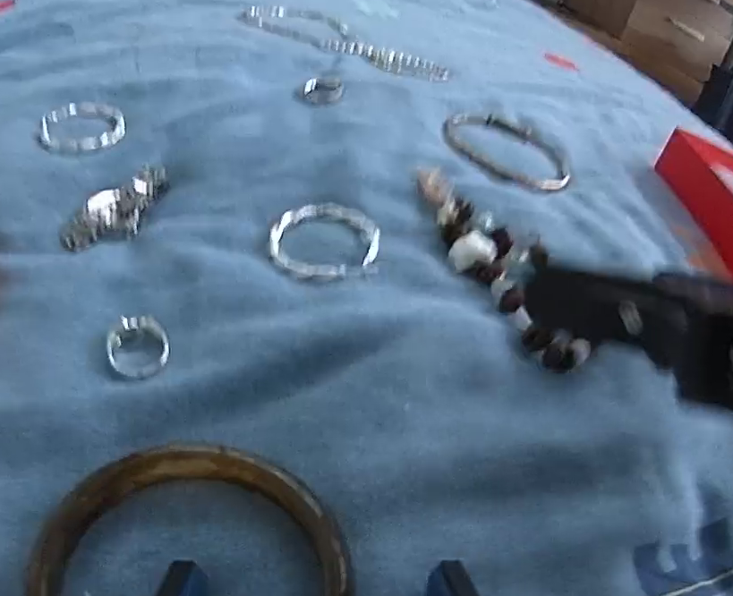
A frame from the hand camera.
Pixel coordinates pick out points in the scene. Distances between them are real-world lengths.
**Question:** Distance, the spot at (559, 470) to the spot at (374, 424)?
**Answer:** ~5.6 cm.

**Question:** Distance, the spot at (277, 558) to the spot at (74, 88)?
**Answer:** ~25.4 cm.

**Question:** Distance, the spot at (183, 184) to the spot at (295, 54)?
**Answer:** ~15.9 cm.

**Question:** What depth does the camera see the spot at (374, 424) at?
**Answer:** ~14.4 cm.

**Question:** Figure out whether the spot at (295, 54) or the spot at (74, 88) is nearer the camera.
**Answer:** The spot at (74, 88).

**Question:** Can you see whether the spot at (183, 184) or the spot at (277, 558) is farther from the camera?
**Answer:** The spot at (183, 184).

